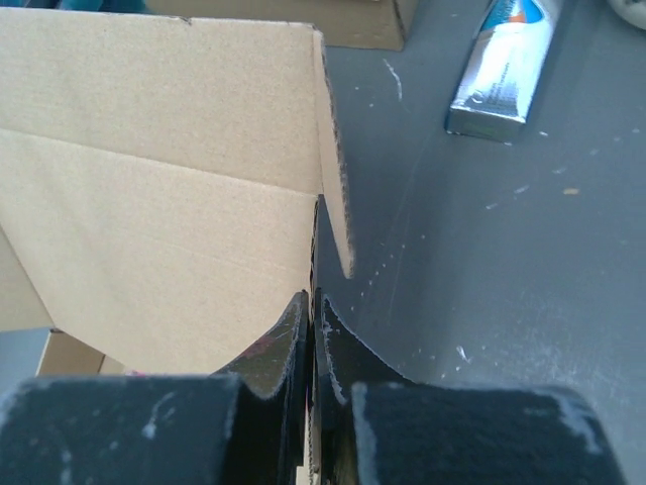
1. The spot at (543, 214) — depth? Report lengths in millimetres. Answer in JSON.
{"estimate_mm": 269}
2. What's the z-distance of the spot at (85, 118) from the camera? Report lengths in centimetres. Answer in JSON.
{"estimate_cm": 17}
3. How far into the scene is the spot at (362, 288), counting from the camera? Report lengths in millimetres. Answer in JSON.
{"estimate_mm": 308}
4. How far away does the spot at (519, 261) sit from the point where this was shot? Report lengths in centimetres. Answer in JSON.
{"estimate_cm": 27}
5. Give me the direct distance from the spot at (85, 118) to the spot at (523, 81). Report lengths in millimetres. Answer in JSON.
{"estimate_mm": 247}
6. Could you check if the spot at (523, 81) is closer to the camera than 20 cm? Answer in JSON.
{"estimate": false}
